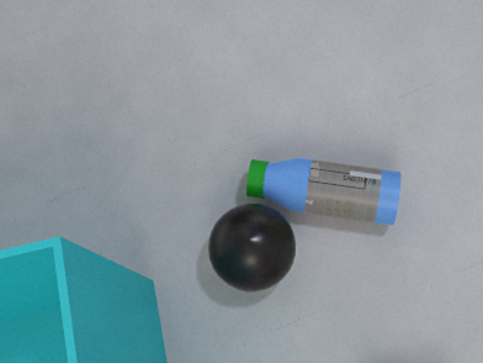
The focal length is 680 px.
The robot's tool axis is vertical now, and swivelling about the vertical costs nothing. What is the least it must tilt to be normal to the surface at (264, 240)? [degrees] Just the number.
20
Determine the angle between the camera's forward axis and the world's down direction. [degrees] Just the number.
16
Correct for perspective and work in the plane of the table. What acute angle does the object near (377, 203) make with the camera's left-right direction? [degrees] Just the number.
10
